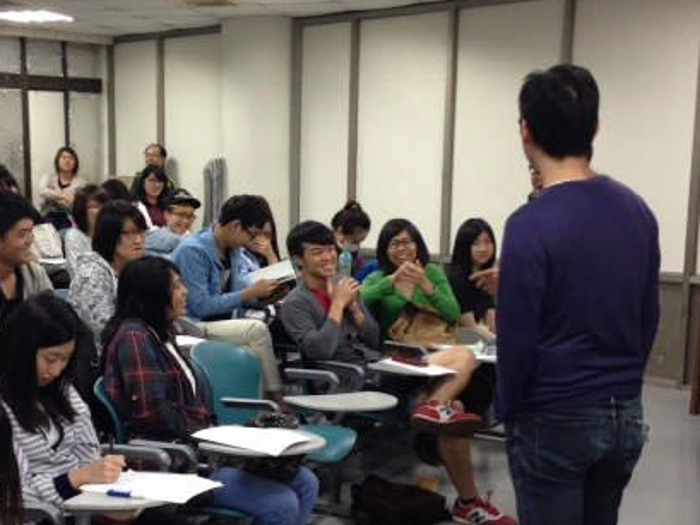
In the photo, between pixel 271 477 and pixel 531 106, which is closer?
pixel 531 106

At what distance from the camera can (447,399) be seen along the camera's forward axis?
4.62 metres

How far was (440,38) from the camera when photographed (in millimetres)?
8829

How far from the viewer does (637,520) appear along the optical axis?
4.51 meters

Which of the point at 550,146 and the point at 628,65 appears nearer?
the point at 550,146

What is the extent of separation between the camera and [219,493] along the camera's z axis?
3221 millimetres

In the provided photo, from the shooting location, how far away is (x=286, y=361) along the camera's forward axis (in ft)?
16.2

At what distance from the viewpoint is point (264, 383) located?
4480 millimetres

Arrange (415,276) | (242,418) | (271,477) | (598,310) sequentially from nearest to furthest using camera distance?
1. (598,310)
2. (271,477)
3. (242,418)
4. (415,276)

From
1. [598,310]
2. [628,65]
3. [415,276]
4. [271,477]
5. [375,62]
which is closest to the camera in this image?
[598,310]

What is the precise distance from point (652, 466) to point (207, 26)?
22.5 feet

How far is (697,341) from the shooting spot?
696cm

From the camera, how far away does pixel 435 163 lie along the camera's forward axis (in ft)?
29.5

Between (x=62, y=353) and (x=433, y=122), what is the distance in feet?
21.6

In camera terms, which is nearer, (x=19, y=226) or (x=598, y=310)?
(x=598, y=310)

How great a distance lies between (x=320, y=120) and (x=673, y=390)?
4.07 metres

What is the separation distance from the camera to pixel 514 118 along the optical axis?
8.42m

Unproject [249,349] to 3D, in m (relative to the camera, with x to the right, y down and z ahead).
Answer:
(-0.43, 0.37, 4.30)

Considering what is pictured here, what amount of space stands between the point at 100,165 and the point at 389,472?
748cm

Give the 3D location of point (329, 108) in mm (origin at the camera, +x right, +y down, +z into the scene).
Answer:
(-201, -1425, 9568)

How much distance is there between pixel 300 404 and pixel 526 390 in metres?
1.53

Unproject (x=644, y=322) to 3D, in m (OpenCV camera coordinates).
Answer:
(0.72, 0.15, 2.56)

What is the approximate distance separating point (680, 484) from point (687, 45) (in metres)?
3.55
